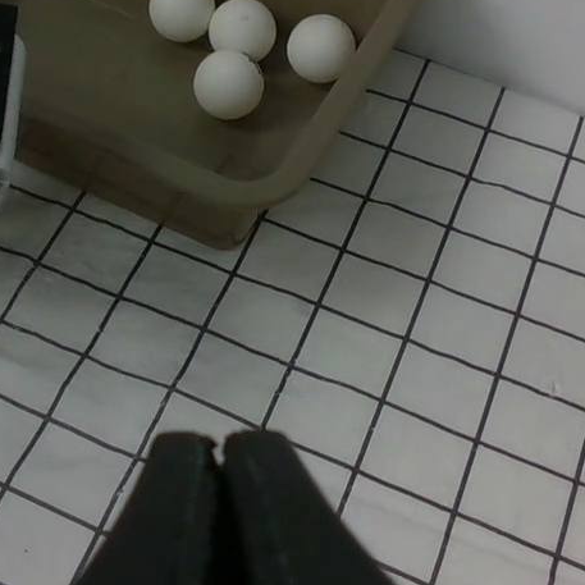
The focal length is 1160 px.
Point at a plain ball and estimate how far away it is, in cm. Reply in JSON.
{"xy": [227, 86], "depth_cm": 65.5}
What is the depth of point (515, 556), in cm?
52.8
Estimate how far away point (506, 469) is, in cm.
55.5
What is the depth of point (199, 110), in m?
0.690
